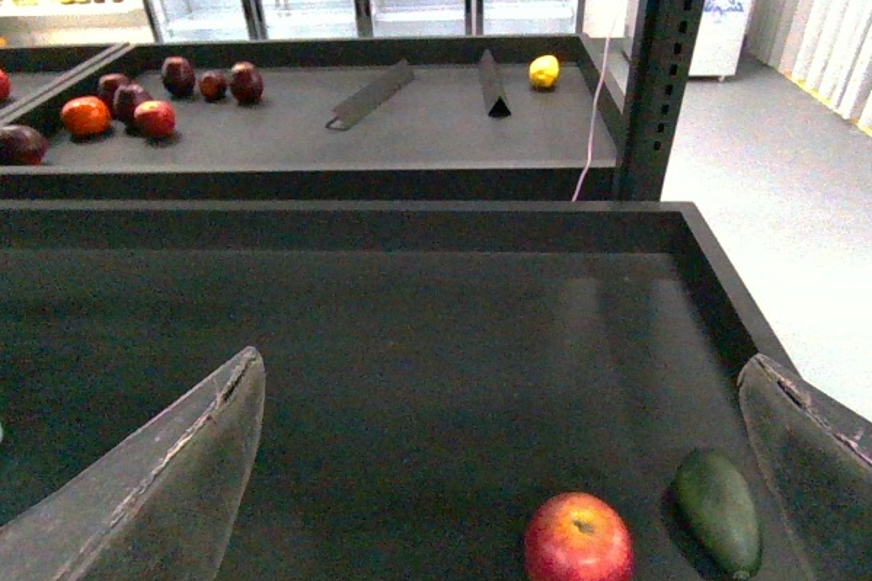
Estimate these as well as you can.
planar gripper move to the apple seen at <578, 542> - right by 3.1in; down by 12.6in
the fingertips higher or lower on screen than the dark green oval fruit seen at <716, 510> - higher
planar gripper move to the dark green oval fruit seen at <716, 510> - right by 7.8in; down by 13.3in
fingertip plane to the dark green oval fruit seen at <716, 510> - 8.3in
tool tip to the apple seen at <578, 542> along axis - 6.8in
